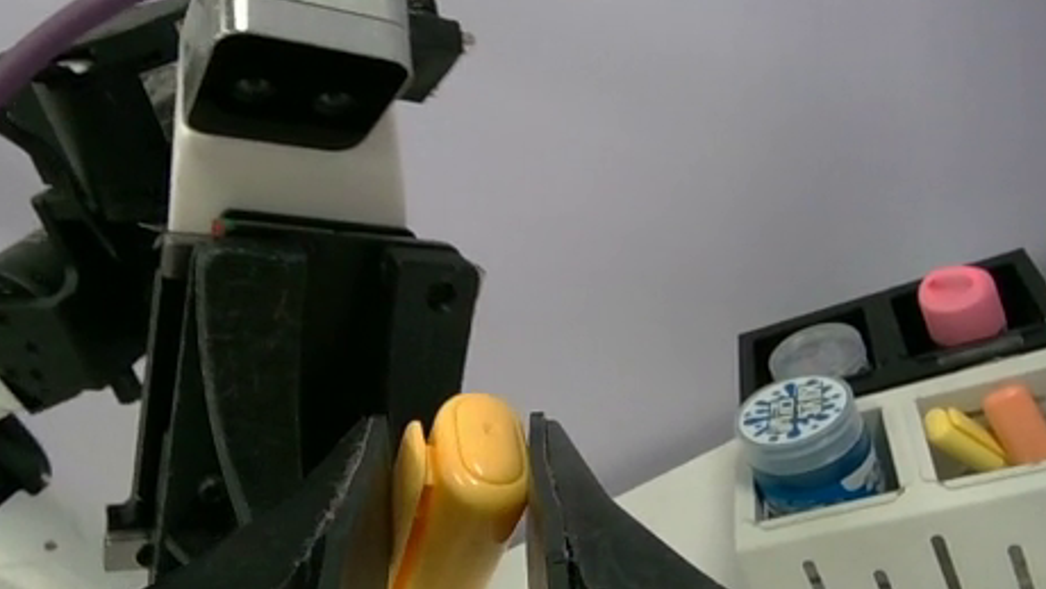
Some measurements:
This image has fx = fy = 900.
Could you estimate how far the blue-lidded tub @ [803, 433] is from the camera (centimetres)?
It's 44 centimetres away.
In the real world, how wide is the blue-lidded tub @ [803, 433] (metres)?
Maybe 0.06 metres.
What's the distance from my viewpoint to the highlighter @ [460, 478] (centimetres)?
Approximately 13 centimetres.
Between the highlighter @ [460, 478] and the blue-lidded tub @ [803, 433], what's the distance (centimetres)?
Roughly 35 centimetres in a straight line.
